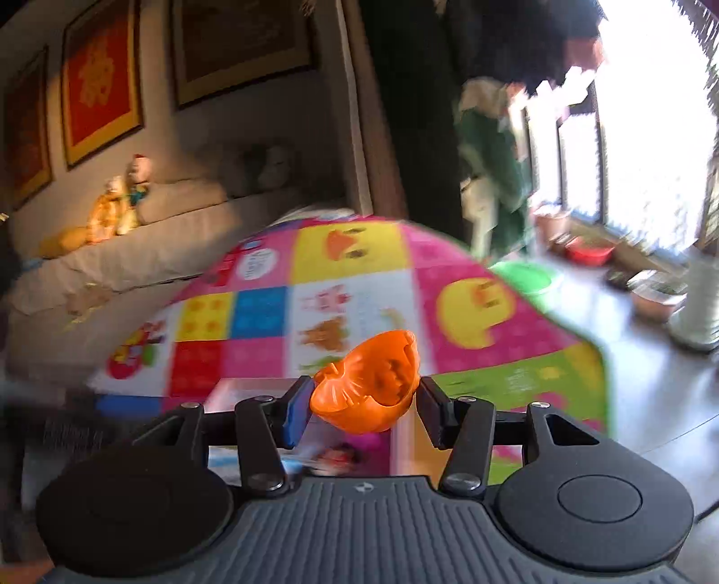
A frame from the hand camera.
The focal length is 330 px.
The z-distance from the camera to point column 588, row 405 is 32 centimeters.
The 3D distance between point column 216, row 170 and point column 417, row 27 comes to 95 centimeters.
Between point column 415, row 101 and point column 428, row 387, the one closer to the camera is point column 428, row 387.
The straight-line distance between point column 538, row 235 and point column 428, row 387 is 267 centimeters.
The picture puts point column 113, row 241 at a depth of 125 centimeters.
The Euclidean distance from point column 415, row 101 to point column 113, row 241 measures 143 centimeters.
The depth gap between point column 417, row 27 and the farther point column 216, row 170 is 45 centimeters.
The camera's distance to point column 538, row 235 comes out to 235 centimeters.
